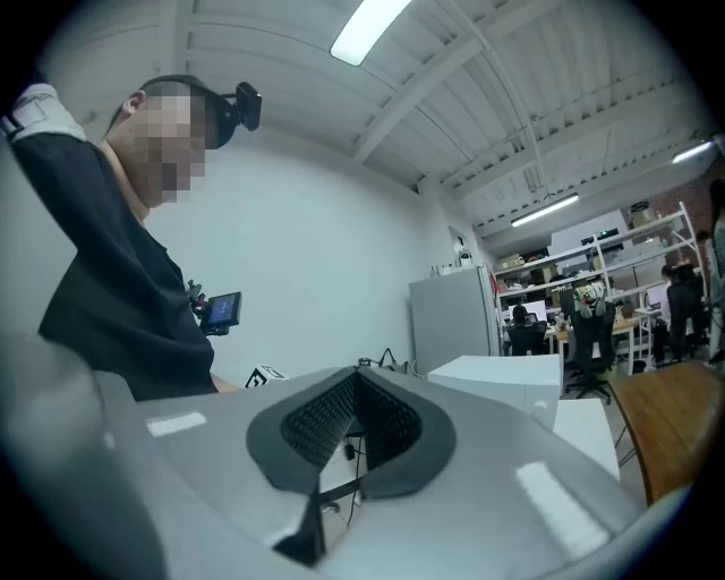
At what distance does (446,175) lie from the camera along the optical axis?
5.990 ft

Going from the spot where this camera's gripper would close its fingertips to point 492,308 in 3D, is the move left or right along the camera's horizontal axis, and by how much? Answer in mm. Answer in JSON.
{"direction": "right", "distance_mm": 748}

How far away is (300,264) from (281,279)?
14.5 cm

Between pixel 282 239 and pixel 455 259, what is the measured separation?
1.546 metres

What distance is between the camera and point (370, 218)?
1.373 m

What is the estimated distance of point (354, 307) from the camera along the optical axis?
3.617ft

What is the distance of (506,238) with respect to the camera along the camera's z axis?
2.832 meters

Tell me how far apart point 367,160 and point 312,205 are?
104.3 centimetres

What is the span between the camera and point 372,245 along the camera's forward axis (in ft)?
4.297

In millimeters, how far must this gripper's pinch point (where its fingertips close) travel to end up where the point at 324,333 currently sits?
904

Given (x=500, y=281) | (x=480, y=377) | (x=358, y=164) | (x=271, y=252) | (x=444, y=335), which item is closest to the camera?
(x=480, y=377)

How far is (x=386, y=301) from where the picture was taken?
4.150ft

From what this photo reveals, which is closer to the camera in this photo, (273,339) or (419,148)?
(273,339)

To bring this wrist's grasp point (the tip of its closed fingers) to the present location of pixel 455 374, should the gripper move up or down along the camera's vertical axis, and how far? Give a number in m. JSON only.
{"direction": "down", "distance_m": 0.270}

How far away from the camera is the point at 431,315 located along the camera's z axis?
1.102 meters

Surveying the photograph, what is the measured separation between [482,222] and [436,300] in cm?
298.7

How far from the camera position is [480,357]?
671 millimetres

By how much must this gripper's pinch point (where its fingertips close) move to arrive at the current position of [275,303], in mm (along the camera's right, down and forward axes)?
(-445, 38, 739)

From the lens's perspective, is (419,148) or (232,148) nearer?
(232,148)

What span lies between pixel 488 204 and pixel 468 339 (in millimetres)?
2671

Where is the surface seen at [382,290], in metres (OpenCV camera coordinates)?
(0.152, 0.036, 1.266)

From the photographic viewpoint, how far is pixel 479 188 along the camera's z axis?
1.781 m

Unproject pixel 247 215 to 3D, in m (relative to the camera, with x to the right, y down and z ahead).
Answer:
(-0.654, -0.401, 0.839)

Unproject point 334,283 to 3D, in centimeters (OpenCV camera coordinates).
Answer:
(-16.9, -1.2, 106.3)

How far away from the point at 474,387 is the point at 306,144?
1887 millimetres

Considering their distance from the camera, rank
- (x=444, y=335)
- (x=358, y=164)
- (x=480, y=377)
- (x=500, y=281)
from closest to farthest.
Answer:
(x=480, y=377)
(x=444, y=335)
(x=358, y=164)
(x=500, y=281)

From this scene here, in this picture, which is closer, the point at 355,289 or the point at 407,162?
the point at 355,289
